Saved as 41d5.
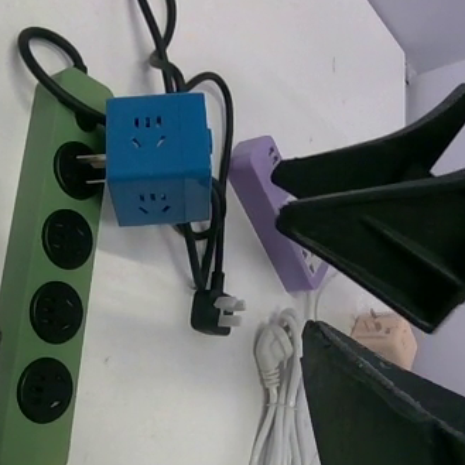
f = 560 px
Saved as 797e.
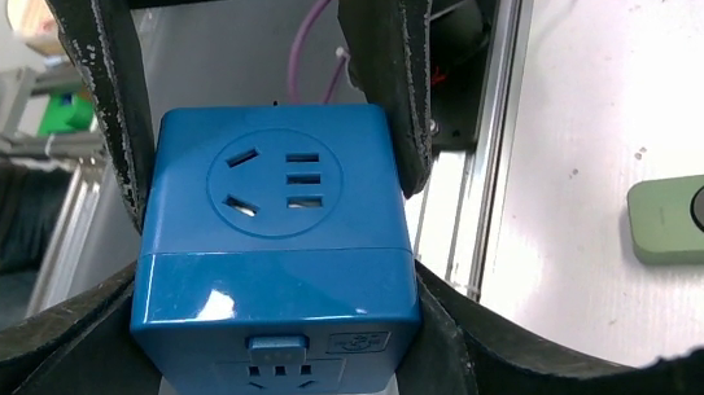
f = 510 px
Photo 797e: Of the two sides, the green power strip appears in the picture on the right.
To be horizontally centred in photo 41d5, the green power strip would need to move right.
